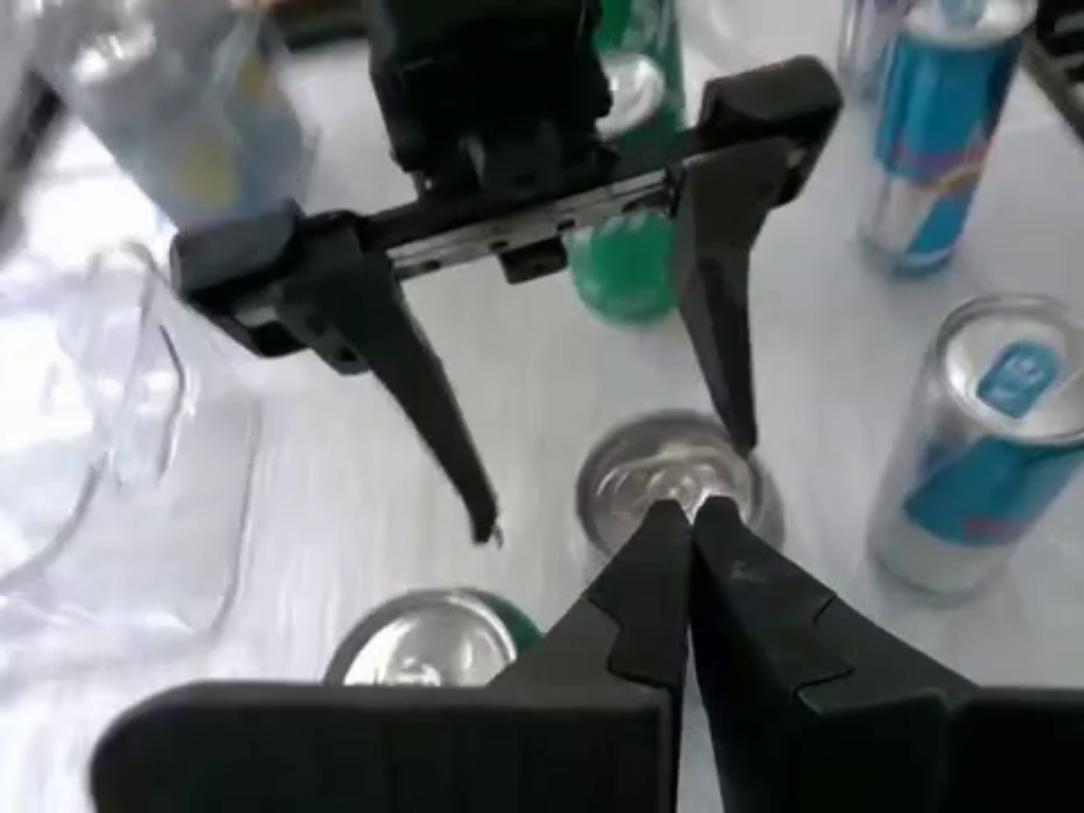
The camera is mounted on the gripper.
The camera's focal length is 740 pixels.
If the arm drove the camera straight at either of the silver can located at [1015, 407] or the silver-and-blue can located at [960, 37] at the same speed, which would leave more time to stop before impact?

The silver-and-blue can.

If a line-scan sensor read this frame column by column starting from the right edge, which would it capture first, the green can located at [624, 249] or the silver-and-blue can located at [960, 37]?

The silver-and-blue can.

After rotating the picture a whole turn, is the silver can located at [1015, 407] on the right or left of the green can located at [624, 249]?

Right.

